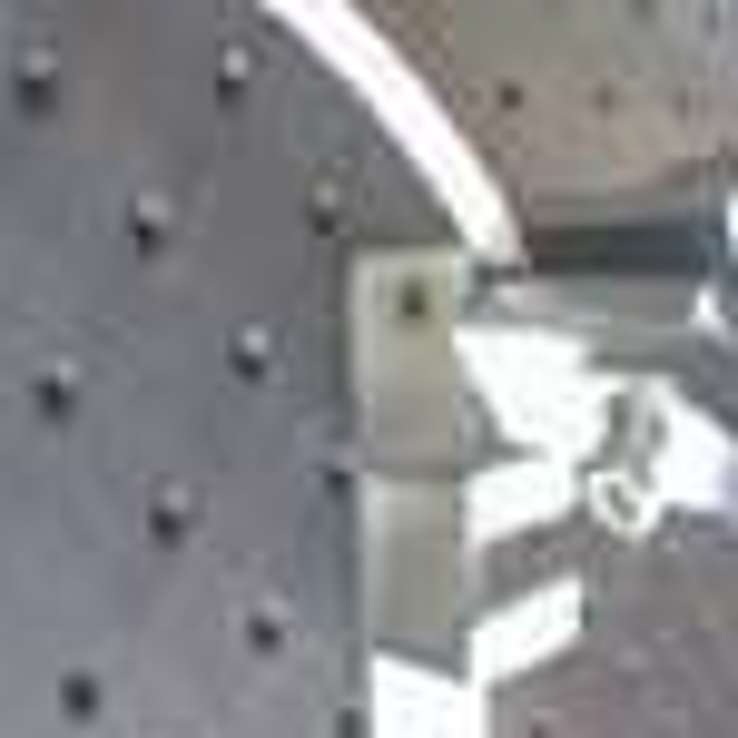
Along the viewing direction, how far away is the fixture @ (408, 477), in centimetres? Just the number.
17.2

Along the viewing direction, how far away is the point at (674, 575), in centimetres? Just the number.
25.1

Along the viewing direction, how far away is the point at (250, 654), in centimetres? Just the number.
16.9

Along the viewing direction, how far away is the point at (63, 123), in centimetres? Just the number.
14.5

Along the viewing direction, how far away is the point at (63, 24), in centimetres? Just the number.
14.5

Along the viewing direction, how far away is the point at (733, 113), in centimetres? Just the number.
27.0

